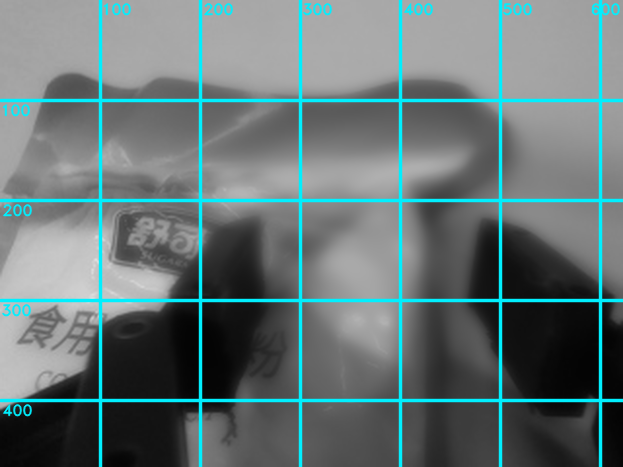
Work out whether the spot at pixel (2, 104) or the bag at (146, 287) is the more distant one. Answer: the spot at pixel (2, 104)
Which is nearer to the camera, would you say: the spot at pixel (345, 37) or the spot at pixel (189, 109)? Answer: the spot at pixel (189, 109)
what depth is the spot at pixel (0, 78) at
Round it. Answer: approximately 22cm
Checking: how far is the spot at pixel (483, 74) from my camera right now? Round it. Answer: approximately 13cm
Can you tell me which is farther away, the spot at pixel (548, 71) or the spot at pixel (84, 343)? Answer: the spot at pixel (548, 71)
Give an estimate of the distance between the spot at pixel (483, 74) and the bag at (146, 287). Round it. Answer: approximately 12cm
